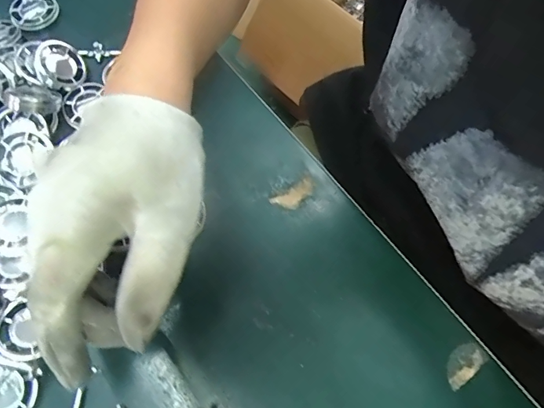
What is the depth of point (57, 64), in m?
0.34
